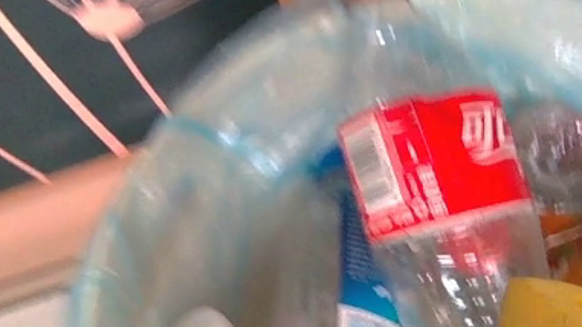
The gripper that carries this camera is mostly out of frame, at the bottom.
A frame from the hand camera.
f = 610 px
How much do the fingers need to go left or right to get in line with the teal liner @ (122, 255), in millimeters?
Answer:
left by 44 mm
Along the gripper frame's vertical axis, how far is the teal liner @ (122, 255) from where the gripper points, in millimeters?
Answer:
down by 92 mm
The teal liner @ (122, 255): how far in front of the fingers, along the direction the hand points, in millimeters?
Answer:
117 mm
